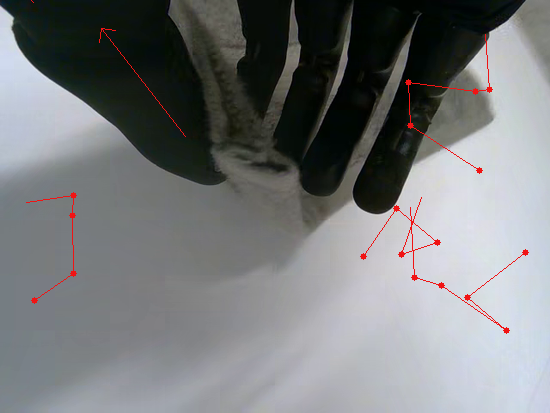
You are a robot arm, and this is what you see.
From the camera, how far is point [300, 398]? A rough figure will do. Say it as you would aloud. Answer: One hundred fifty-four millimetres.
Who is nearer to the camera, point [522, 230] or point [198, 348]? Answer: Point [198, 348].
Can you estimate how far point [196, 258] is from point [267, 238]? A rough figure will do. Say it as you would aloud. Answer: Thirty-eight millimetres.
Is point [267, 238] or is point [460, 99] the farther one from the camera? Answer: Point [460, 99].
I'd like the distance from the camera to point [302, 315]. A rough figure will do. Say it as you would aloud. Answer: One hundred sixty-eight millimetres.
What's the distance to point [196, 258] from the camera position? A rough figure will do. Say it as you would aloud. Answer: One hundred fifty-one millimetres.
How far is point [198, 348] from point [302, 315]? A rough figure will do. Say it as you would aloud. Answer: Fifty-three millimetres.
